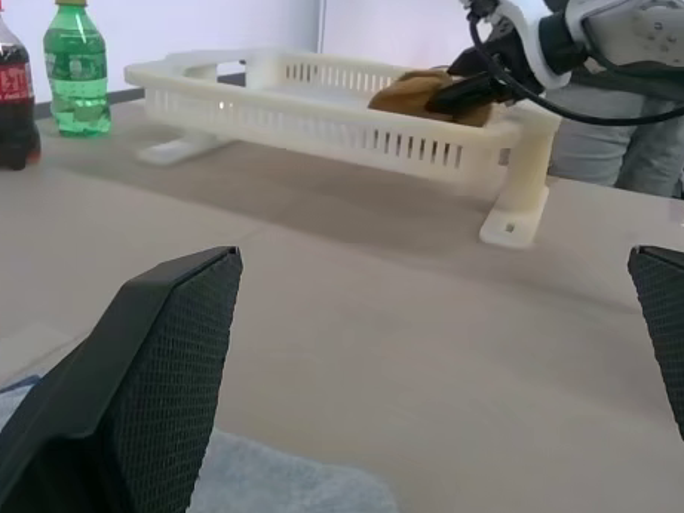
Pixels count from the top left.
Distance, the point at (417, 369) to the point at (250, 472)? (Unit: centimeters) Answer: About 10.8 centimeters.
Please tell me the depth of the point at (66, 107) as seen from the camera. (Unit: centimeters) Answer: About 62.0 centimeters.
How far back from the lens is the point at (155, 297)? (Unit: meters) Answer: About 0.075 meters.
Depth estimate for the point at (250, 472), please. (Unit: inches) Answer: About 9.1 inches.
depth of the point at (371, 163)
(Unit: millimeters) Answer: About 464 millimeters.
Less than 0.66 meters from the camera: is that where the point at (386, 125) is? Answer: Yes.
